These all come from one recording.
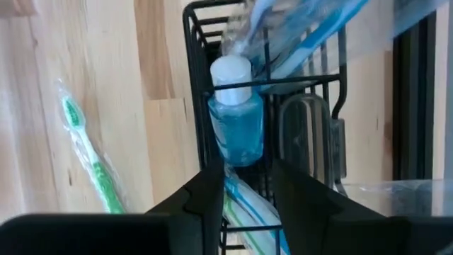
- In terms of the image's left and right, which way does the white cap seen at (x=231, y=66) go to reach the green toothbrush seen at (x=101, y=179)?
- Left
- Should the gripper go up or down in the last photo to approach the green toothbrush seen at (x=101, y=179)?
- Down
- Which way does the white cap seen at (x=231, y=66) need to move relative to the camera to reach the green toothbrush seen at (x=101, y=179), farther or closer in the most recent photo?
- Farther
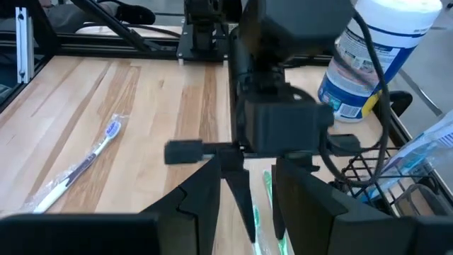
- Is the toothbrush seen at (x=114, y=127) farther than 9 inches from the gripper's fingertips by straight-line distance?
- Yes
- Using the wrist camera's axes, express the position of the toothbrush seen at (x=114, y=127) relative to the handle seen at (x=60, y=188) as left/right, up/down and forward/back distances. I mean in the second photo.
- 1.7 inches right, 3.4 inches up, 2.6 inches forward
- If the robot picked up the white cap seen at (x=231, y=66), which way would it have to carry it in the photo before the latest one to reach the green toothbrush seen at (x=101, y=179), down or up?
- Down
